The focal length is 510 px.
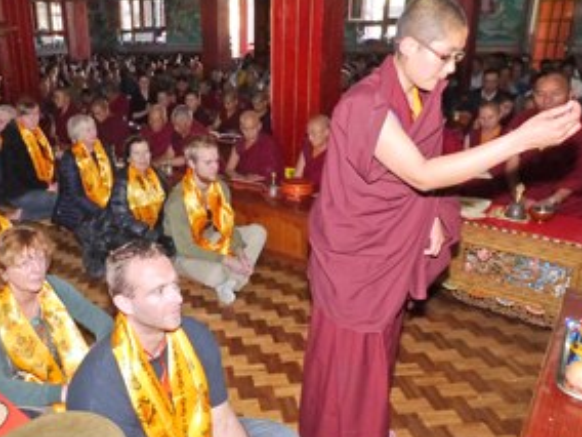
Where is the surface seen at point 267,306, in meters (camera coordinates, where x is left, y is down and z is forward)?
(0.24, 0.74, 4.47)

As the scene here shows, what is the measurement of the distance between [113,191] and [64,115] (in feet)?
11.6

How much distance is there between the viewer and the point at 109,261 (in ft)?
5.58

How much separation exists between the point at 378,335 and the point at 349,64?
12193mm

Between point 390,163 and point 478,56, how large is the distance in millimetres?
13460

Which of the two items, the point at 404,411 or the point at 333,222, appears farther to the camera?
the point at 404,411

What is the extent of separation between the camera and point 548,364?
2.49 metres

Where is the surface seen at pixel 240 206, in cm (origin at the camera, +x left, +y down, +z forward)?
(54, -14, 517)

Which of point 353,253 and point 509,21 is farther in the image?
point 509,21

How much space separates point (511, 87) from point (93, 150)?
824 centimetres

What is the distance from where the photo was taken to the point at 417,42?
195 centimetres

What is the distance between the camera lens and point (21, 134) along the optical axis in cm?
538

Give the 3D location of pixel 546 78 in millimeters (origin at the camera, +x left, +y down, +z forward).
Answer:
(-1771, -1018, 4022)

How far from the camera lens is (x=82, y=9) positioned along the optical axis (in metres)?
20.3

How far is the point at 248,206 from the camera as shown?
5130mm

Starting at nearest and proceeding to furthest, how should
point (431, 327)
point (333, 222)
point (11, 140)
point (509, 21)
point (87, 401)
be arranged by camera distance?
point (87, 401), point (333, 222), point (431, 327), point (11, 140), point (509, 21)

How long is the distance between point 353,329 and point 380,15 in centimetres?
1510

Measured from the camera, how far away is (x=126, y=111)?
8.15 m

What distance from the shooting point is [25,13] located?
23.2 ft

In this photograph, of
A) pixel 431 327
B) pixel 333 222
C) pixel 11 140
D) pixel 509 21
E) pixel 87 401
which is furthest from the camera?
pixel 509 21

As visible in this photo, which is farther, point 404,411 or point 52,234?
point 52,234

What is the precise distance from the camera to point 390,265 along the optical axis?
2295mm

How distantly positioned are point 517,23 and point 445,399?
12.8m
